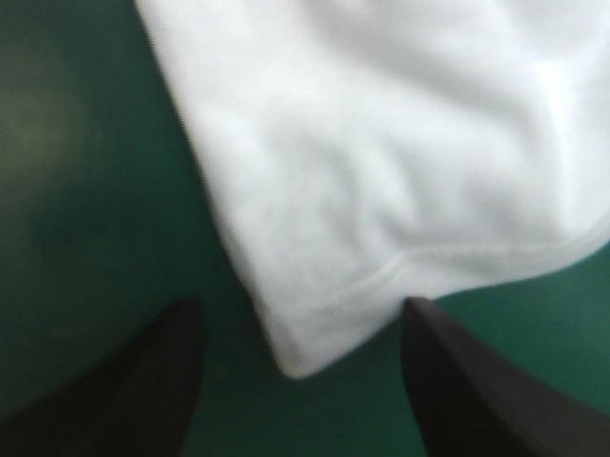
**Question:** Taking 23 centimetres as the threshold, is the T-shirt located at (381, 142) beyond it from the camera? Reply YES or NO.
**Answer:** NO.

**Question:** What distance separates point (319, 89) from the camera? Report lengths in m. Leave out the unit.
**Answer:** 0.100

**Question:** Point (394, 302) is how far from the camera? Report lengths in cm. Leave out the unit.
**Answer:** 12.3

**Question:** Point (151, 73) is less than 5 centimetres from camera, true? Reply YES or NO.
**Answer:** NO.

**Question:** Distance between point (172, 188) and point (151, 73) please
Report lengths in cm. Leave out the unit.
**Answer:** 2.4

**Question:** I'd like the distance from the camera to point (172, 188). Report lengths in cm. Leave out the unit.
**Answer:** 10.4

